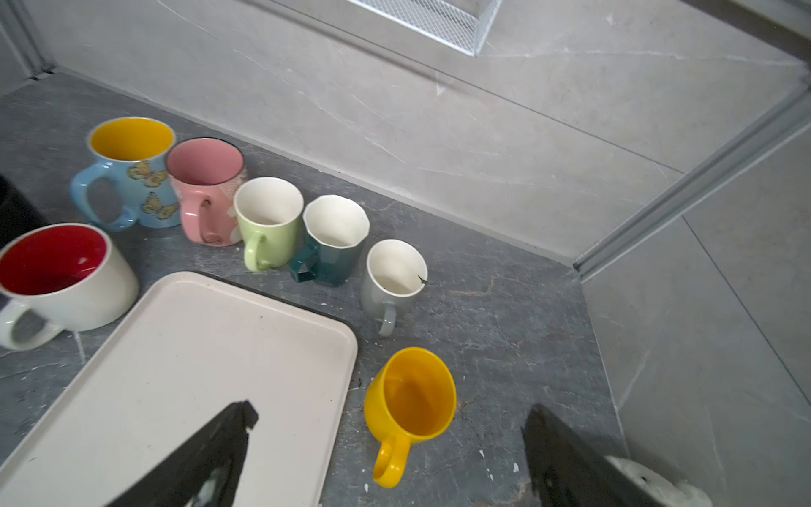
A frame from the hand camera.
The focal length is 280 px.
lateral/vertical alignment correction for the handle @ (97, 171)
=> left 33.6 cm, up 2.2 cm
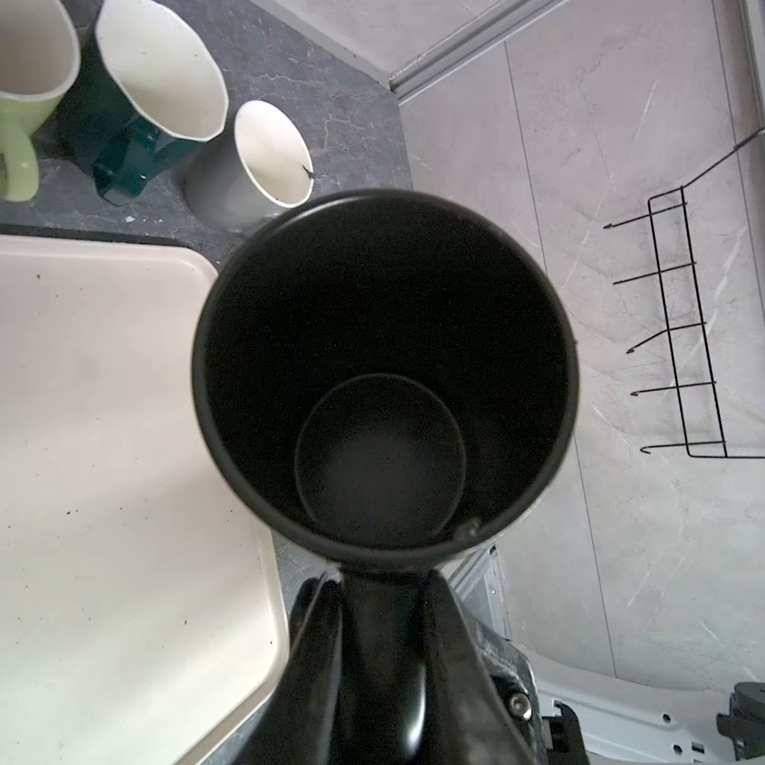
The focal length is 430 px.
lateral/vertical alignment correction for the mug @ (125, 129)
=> left 16.3 cm, up 9.1 cm
